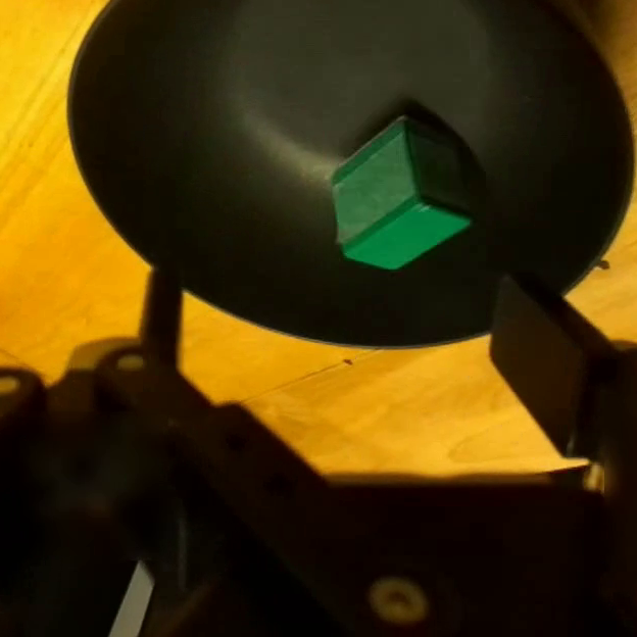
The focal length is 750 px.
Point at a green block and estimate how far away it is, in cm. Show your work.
Location: (396, 184)
Edges: (334, 199), (466, 187)
Span in pixels = √((466 − 334)² + (199 − 187)²) = 133 px
Physical span ≈ 5.5 cm
Depth = focal length × physical span ÷ span in pixels = 750 × 5.5 ÷ 133 = 31.0 cm
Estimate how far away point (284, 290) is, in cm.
34.1
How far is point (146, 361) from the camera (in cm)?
12.0
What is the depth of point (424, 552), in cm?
7.8
